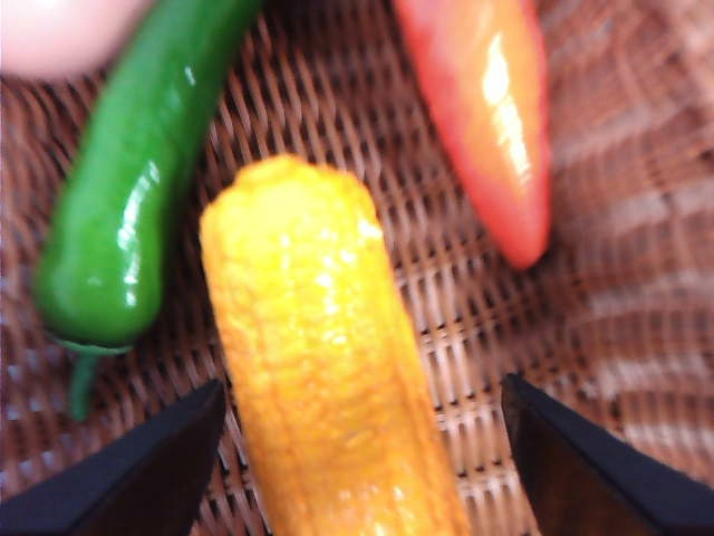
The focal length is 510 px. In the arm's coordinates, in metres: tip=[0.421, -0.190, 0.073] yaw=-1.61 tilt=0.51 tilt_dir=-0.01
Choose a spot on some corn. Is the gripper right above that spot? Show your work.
Corn: pixel (329, 369)
Spot straight below the gripper: (369, 390)
Gap right in the picture ≈ -0.008 m
Gap up in the picture ≈ 0.006 m
Picture right, in the arm's axes = (cos(yaw), sin(yaw)) = (cos(-1.61), sin(-1.61)) = (-0.039, -0.999)
Picture up, in the arm's axes = (-sin(yaw), cos(yaw)) = (0.999, -0.039)
Move = gap right * picture right + gap up * picture up = -0.008 * (-0.039, -0.999) + 0.006 * (0.999, -0.039) = (0.006, 0.008) m
New position = tip + move = (0.421, -0.190) + (0.006, 0.008) = (0.427, -0.182) m
Distance to move = sqrt(0.006^2 + 0.008^2) = 0.010 m
Lined up (within 0.02 m)? 0.010 < 0.02, so yes
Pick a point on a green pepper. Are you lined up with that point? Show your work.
Green pepper: pixel (134, 201)
Spot straight below the gripper: (369, 390)
Gap right in the picture ≈ -0.060 m
Gap up in the picture ≈ 0.048 m
Picture right, in the arm's axes = (cos(yaw), sin(yaw)) = (cos(-1.61), sin(-1.61)) = (-0.039, -0.999)
Picture up, in the arm's axes = (-sin(yaw), cos(yaw)) = (0.999, -0.039)
Move = gap right * picture right + gap up * picture up = -0.060 * (-0.039, -0.999) + 0.048 * (0.999, -0.039) = (0.050, 0.058) m
New position = tip + move = (0.421, -0.190) + (0.050, 0.058) = (0.471, -0.132) m
Distance to move = sqrt(0.050^2 + 0.058^2) = 0.077 m
Lined up (within 0.02 m)? 0.077 >= 0.02, so no
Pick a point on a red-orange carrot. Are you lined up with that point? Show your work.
Red-orange carrot: pixel (485, 112)
Spot straight below the gripper: (369, 390)
Gap right in the picture ≈ 0.031 m
Gap up in the picture ≈ 0.072 m
Picture right, in the arm's axes = (cos(yaw), sin(yaw)) = (cos(-1.61), sin(-1.61)) = (-0.039, -0.999)
Picture up, in the arm's axes = (-sin(yaw), cos(yaw)) = (0.999, -0.039)
Move = gap right * picture right + gap up * picture up = 0.031 * (-0.039, -0.999) + 0.072 * (0.999, -0.039) = (0.071, -0.034) m
New position = tip + move = (0.421, -0.190) + (0.071, -0.034) = (0.492, -0.224) m
Distance to move = sqrt(0.071^2 + (-0.034)^2) = 0.079 m
Lined up (within 0.02 m)? 0.079 >= 0.02, so no
